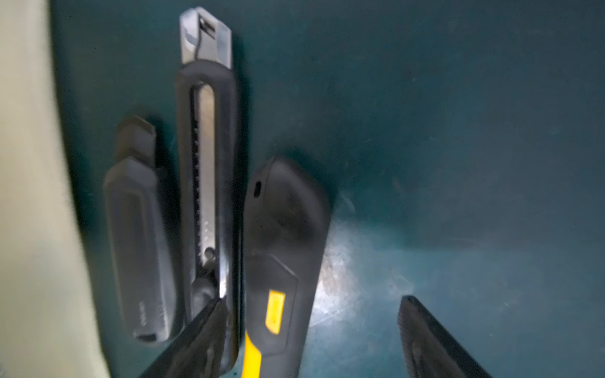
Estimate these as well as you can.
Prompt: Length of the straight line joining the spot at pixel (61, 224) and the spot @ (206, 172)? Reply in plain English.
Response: The straight-line distance between the spot at pixel (61, 224) and the spot @ (206, 172) is 9.3 centimetres.

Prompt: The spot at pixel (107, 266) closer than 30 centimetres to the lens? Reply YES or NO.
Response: YES

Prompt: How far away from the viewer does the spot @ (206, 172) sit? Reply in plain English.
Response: From where the picture was taken, the spot @ (206, 172) is about 10.8 centimetres away.

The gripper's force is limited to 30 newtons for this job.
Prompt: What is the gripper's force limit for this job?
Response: 30 newtons

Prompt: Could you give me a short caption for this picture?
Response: Three dark utility cutters lie side by side on a dark green surface near a gripper.

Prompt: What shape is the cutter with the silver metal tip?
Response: It is long, narrow and mostly straight, with a slot running down its middle.

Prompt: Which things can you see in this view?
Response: I can see three utility cutters on a dark surface, a pale strip along the left side, and dark gripper fingertips at the bottom edge.

